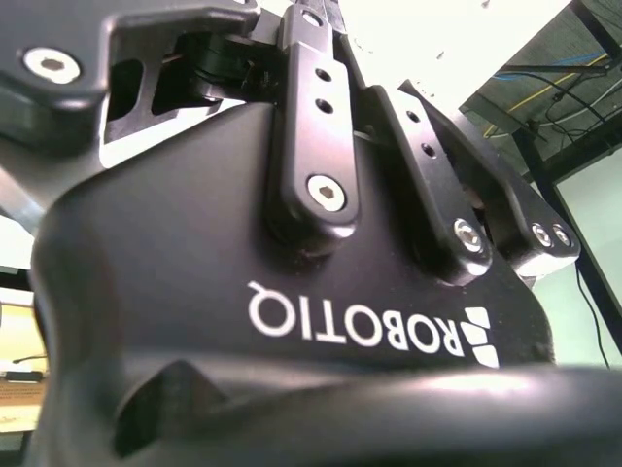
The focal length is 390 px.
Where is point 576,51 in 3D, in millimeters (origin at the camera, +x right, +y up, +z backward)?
(777, 525, -1103)

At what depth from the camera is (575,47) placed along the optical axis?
1096mm

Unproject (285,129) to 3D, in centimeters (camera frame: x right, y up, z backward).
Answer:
(-0.5, 2.2, -8.3)

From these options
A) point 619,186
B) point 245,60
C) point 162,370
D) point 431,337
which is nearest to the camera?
point 162,370

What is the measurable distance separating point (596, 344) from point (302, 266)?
1497 mm

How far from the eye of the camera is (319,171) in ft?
0.252

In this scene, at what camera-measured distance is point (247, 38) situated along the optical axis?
0.380 ft

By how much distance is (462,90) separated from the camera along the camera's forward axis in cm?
26.4

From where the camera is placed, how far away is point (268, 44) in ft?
0.388

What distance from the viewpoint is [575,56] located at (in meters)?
1.118

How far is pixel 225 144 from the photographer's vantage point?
8.0cm

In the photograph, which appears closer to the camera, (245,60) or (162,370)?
(162,370)

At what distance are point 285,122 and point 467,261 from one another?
4.9 centimetres

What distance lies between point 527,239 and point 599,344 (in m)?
1.379

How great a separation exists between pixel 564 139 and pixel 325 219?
1.599 m

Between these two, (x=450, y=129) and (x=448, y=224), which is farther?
(x=450, y=129)

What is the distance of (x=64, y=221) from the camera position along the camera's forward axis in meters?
0.058

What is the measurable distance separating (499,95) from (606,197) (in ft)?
1.689

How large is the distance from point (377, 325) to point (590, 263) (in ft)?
4.483

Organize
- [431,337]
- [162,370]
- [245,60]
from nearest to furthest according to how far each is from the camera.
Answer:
[162,370]
[431,337]
[245,60]

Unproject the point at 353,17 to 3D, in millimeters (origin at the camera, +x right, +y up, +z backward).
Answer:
(26, 126, -226)

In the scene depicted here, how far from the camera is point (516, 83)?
3.847ft

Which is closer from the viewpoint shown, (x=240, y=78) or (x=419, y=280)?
(x=419, y=280)
